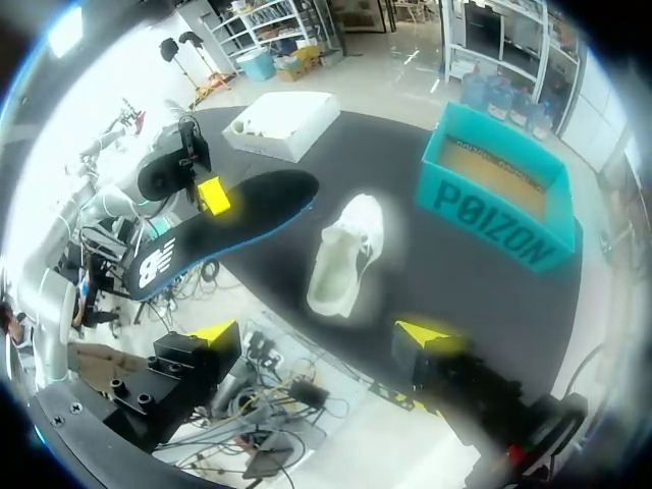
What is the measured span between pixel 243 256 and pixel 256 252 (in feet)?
0.136

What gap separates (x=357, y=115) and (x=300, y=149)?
26.8 cm

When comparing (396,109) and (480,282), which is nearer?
(480,282)

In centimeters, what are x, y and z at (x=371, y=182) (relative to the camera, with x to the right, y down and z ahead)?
(14.2, -17.4, 55.2)

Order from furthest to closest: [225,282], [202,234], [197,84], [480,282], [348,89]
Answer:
[197,84] > [348,89] > [225,282] > [480,282] > [202,234]

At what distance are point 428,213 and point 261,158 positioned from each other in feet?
1.937

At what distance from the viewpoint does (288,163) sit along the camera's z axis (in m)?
0.667

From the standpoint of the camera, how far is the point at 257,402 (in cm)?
91.0

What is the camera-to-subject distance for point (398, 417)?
33.24 inches

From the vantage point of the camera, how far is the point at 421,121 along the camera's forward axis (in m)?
1.593

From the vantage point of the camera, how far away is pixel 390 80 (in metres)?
1.951

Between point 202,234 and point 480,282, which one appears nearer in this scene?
point 202,234

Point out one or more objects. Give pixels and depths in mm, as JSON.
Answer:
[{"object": "insole", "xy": [224, 239], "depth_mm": 193}]

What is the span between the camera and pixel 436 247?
0.443m

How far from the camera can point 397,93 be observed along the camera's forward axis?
182.3 cm

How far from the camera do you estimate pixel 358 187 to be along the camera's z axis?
0.557 m

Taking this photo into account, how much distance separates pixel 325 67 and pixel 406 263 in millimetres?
3450

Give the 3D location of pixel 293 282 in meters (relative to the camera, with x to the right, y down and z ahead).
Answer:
(-0.060, 0.085, 0.509)
